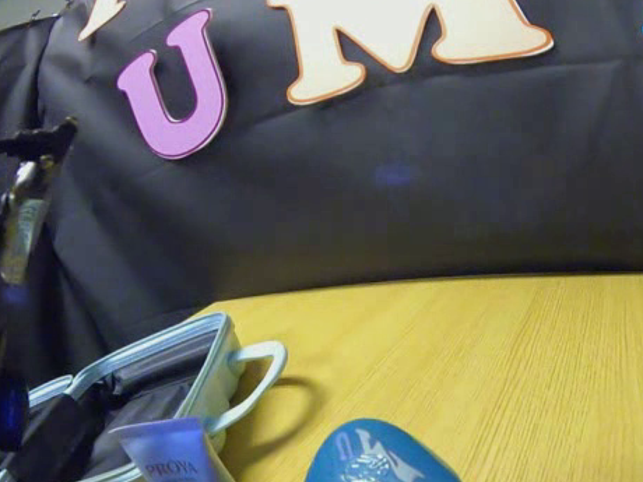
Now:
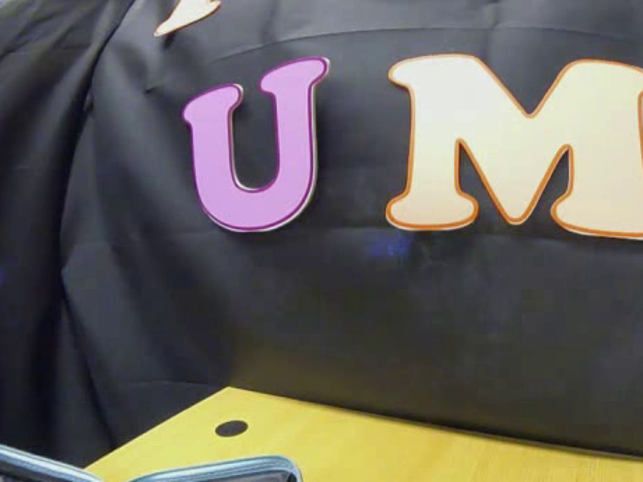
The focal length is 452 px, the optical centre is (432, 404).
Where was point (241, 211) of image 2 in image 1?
[178, 140]
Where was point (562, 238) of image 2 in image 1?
[451, 71]
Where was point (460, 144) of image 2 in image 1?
[337, 29]
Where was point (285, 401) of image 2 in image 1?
[260, 297]
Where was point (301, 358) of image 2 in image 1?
[259, 250]
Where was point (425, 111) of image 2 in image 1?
[301, 16]
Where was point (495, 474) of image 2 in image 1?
[445, 304]
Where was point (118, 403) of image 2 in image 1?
hidden
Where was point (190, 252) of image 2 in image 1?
[151, 189]
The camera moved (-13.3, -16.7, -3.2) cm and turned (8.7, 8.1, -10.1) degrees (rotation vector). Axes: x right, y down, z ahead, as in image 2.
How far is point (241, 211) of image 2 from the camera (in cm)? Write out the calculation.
Same point in image 1: (178, 140)
Lens distortion: too large to triangulate
Depth: about 64.5 cm
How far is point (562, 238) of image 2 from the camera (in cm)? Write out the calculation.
Same point in image 1: (451, 71)
Lens distortion: too large to triangulate
Depth: about 54.0 cm
